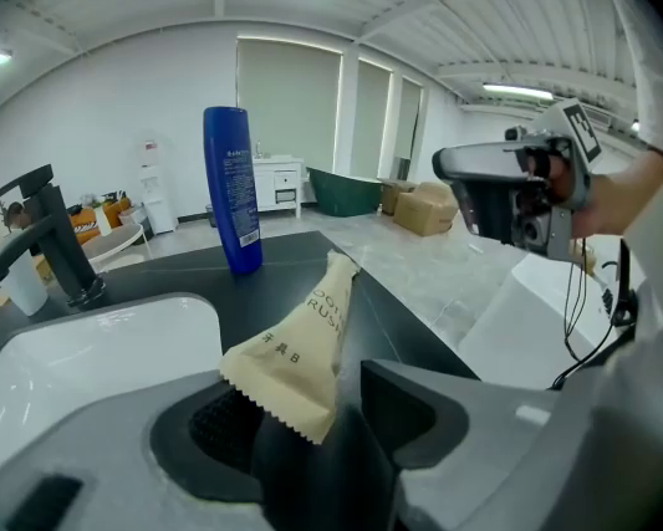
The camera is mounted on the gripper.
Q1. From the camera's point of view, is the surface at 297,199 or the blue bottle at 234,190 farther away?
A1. the surface at 297,199

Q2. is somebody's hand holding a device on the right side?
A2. yes, it is

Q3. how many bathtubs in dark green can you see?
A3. just one

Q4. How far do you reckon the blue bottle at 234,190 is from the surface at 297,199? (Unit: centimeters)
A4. 247 cm

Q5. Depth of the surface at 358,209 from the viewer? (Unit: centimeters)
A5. 285 cm

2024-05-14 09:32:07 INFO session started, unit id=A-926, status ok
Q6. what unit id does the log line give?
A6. the unit id in the log is A-926.

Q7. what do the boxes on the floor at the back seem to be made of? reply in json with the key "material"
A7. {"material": "cardboard"}

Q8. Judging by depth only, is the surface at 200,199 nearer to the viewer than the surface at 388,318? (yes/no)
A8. no

